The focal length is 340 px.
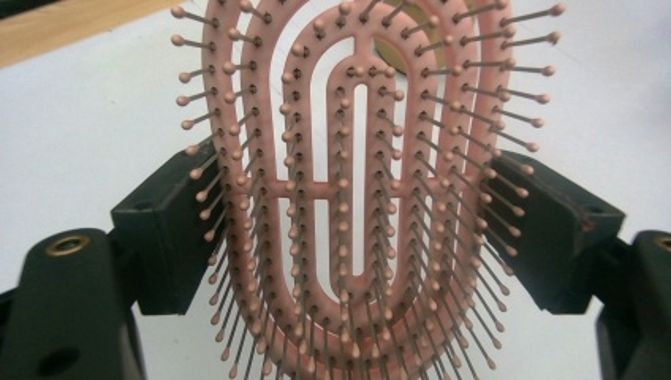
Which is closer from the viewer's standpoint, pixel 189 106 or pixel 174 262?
pixel 174 262

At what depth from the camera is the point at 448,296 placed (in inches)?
3.79

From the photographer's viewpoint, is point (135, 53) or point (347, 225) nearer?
point (347, 225)

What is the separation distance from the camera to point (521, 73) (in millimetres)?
303

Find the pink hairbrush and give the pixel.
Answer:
[356,190]

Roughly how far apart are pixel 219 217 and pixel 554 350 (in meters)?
0.208

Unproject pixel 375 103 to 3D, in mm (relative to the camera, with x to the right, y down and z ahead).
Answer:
(9, -20, 80)

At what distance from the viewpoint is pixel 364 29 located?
76 mm

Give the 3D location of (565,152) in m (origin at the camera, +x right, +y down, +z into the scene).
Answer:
(0.178, -0.029, 0.264)

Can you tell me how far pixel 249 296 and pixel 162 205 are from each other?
0.117ft

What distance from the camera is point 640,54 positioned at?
1.061ft

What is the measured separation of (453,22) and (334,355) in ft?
0.299

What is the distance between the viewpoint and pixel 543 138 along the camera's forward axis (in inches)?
10.63

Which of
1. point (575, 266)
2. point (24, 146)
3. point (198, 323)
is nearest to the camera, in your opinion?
point (575, 266)

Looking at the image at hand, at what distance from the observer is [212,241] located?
8.8 cm

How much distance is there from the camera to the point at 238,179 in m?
0.083

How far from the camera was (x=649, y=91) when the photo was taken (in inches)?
11.84

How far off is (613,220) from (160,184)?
3.74 inches
